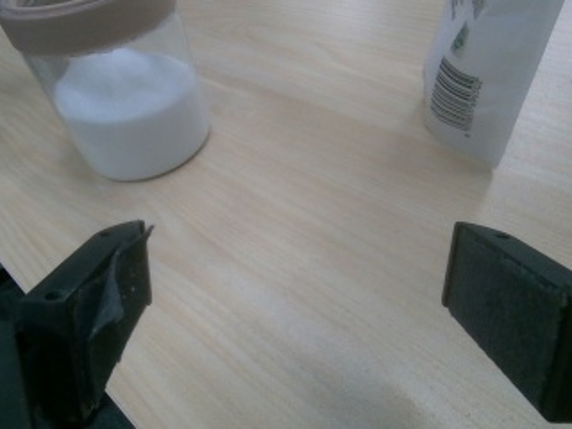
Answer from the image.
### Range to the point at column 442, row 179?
Roughly 19.6 centimetres.

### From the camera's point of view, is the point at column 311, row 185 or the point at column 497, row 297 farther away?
My answer is the point at column 311, row 185.

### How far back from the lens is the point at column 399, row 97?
24.8 centimetres, roughly.

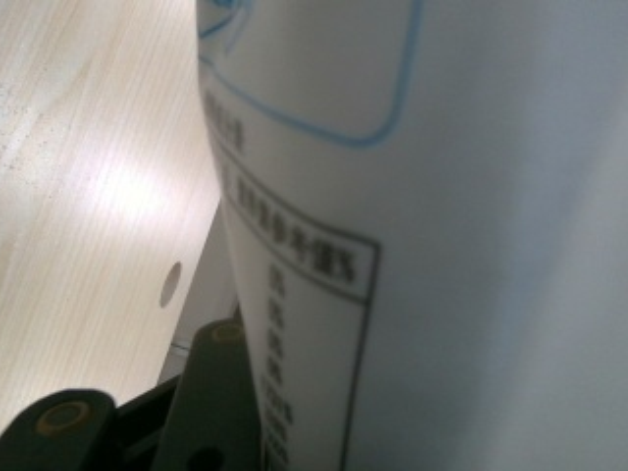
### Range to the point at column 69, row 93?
Roughly 19.7 centimetres.

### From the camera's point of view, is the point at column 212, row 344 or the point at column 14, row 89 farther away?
My answer is the point at column 14, row 89.

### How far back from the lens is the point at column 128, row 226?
32.8 centimetres, roughly.

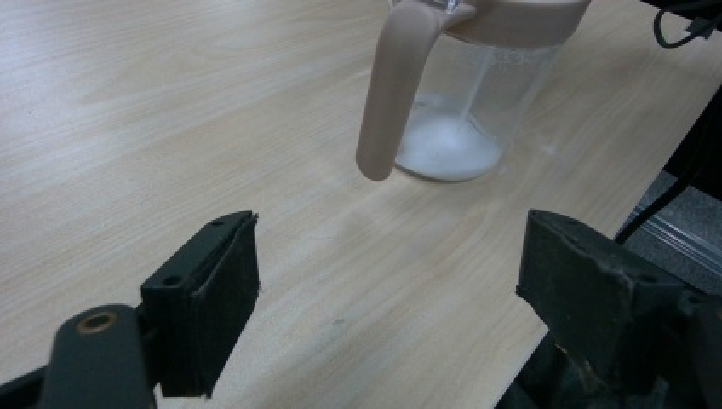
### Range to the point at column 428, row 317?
Roughly 14.8 centimetres.

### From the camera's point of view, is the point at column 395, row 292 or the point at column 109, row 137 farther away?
My answer is the point at column 109, row 137.

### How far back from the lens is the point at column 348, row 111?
22.5 centimetres, roughly.

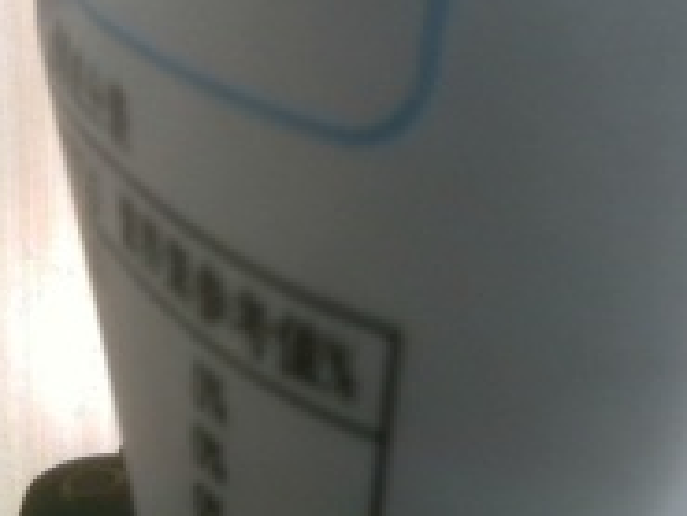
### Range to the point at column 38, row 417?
Roughly 17.8 centimetres.

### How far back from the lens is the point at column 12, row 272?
17.9 centimetres, roughly.

